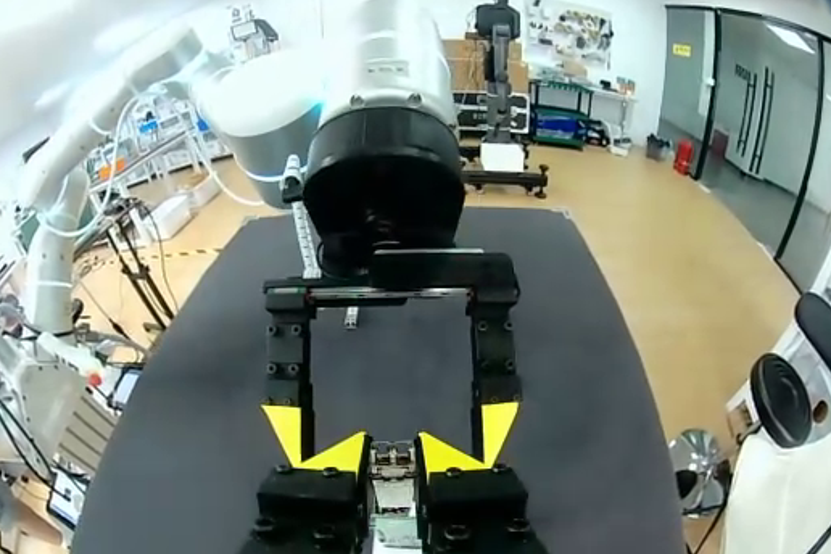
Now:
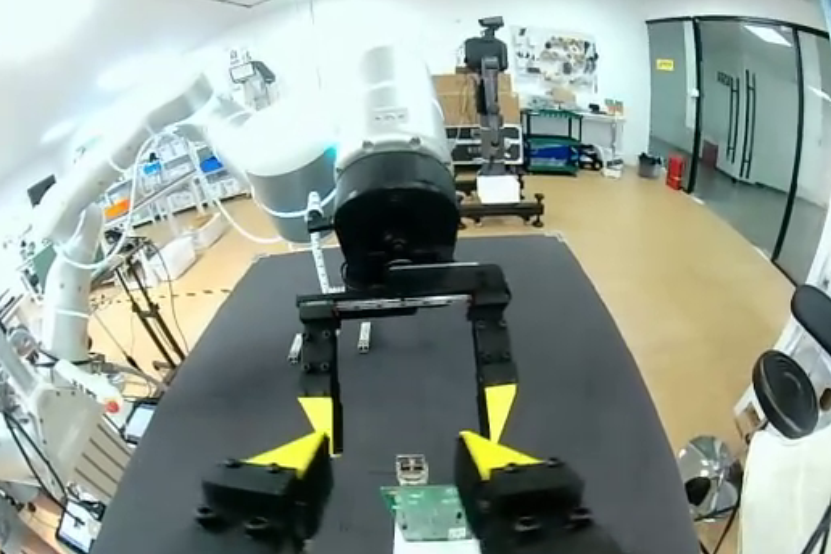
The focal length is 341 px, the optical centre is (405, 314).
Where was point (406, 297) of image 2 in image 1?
[394, 287]
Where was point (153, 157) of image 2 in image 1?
[150, 115]
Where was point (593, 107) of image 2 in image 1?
[604, 83]
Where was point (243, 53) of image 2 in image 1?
[246, 12]
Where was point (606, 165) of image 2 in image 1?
[613, 142]
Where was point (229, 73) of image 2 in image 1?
[231, 31]
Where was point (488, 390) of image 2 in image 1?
[486, 408]
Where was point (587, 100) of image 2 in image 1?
[598, 76]
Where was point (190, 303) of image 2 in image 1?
[182, 263]
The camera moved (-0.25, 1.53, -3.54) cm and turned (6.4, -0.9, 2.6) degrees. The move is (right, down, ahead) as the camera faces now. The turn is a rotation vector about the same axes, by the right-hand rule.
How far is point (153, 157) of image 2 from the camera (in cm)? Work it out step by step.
In image 1: (150, 115)
Lens distortion: too large to triangulate
Depth ~ 253.2 cm
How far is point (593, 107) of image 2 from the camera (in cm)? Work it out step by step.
In image 1: (604, 83)
Lens distortion: too large to triangulate
Depth ~ 302.5 cm
